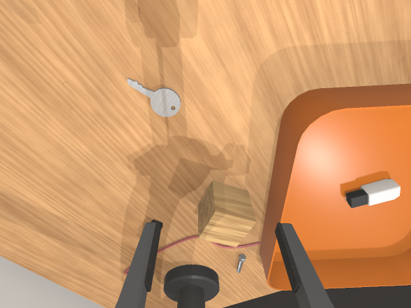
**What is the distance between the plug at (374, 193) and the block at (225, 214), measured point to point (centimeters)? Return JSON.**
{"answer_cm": 16.8}

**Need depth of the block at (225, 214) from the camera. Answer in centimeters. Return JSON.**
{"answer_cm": 22.3}

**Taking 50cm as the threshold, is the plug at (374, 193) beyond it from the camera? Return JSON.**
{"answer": false}

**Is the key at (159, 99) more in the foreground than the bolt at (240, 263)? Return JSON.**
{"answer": true}

